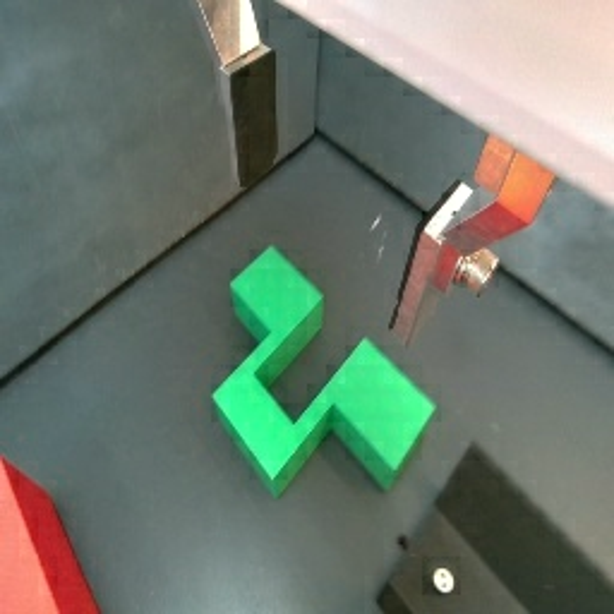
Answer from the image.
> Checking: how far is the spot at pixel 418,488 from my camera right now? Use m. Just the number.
0.251
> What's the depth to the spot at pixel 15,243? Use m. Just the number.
0.287
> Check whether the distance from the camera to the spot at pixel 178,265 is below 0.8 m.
yep
